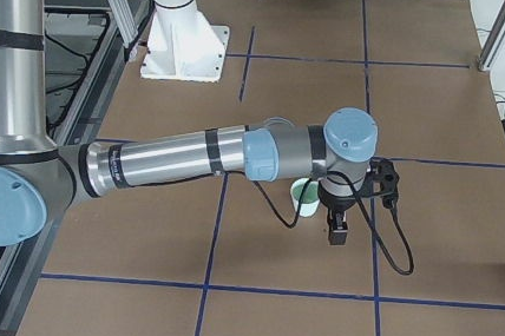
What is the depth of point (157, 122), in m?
1.311
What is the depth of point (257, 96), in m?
1.371
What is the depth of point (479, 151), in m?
1.252
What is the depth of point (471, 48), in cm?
150.1
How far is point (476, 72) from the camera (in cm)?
142.9
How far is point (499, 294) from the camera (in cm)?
101.3
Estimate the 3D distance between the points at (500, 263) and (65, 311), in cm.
102.7
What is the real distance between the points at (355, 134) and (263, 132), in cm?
13.3
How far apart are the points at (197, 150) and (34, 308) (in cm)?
61.1
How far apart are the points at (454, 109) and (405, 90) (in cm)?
16.3
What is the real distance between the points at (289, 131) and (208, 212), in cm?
57.0
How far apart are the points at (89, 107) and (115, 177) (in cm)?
192.1
